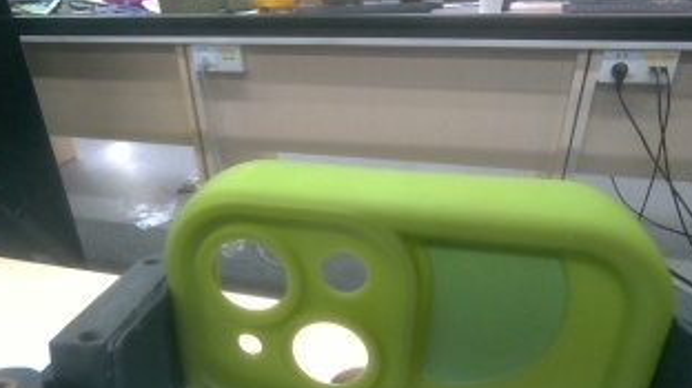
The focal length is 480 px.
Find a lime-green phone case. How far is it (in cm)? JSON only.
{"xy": [497, 302], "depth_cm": 7.3}
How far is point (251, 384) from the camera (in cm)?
8.5
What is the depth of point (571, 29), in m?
0.912
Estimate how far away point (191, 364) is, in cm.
8.7
